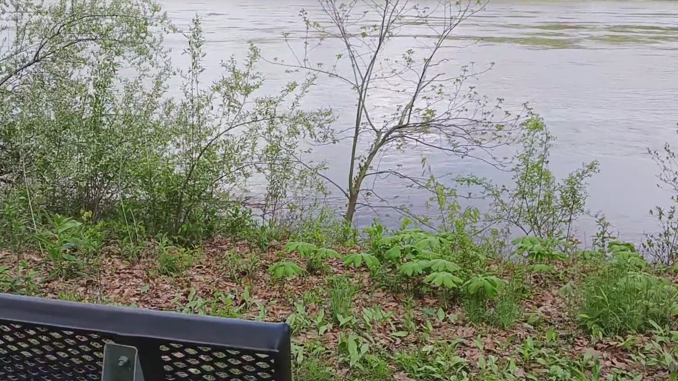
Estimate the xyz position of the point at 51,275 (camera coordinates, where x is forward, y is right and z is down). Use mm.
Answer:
(4381, -1894, 557)

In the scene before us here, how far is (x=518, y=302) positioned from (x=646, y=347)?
89 centimetres

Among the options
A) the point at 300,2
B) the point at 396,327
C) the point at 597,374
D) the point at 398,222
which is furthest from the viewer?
the point at 300,2

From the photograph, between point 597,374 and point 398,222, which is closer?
point 597,374

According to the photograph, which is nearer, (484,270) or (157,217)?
(484,270)

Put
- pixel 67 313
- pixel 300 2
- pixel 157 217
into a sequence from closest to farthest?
pixel 67 313 → pixel 157 217 → pixel 300 2

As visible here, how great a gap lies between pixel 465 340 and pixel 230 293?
152 centimetres

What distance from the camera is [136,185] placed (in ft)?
19.7

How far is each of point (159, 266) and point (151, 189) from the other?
1.32 m

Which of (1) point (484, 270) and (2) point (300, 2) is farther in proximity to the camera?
(2) point (300, 2)

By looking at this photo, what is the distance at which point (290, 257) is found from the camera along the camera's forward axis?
17.1ft

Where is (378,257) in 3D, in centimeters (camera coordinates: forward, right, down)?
(486, 28, 48)

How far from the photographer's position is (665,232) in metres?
7.27

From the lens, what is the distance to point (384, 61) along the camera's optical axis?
8.48 metres

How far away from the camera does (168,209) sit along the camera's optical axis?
19.4ft

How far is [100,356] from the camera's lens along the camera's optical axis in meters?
1.35

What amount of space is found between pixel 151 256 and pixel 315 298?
154 cm

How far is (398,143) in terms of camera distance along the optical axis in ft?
27.9

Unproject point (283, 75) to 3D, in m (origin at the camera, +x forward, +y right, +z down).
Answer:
(10.69, -0.87, -1.81)

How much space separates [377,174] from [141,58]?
3.50 meters

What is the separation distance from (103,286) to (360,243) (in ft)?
7.54

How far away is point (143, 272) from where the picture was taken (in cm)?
469

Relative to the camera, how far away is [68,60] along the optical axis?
6335mm
